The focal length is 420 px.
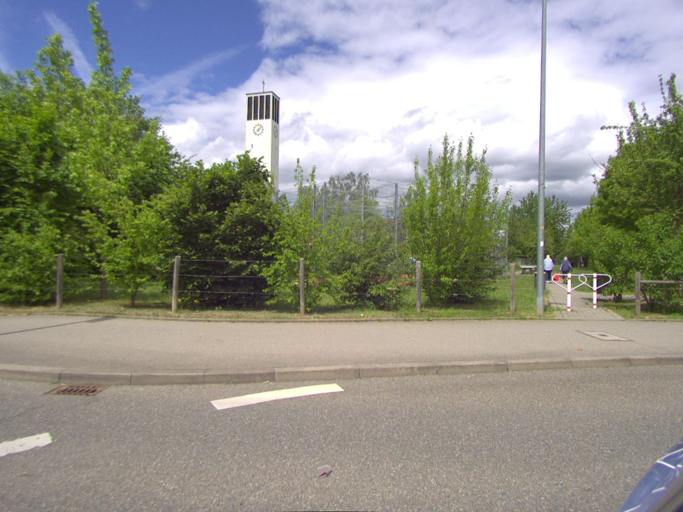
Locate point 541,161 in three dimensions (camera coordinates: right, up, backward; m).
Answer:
(4.43, 2.01, -9.47)

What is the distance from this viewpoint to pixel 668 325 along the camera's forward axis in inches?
338

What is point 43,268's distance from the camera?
8903mm

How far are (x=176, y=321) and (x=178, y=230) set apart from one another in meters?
2.32

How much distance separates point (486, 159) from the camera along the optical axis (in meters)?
10.2

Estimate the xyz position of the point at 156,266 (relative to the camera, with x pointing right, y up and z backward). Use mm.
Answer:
(-3651, -193, -8290)

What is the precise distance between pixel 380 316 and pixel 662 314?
671 cm

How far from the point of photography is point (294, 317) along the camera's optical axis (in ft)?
25.9

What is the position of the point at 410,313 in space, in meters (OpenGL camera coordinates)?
(1.41, -1.12, -8.64)

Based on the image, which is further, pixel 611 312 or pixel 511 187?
pixel 611 312

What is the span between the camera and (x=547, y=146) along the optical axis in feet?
31.5

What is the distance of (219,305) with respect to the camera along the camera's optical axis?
9.14 metres

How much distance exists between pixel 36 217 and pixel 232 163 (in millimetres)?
4219

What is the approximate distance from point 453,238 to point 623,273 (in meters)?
7.31

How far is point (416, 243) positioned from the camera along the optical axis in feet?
32.6

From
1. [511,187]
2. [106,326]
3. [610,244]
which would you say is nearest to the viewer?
[106,326]

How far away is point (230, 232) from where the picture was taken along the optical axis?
988 cm

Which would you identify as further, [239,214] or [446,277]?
[446,277]

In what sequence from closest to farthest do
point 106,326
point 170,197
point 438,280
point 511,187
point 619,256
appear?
point 106,326 → point 170,197 → point 511,187 → point 438,280 → point 619,256

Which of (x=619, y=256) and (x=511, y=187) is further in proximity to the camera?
(x=619, y=256)

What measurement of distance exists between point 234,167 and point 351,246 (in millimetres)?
3068

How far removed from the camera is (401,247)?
10.1 metres

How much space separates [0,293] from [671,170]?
1643cm
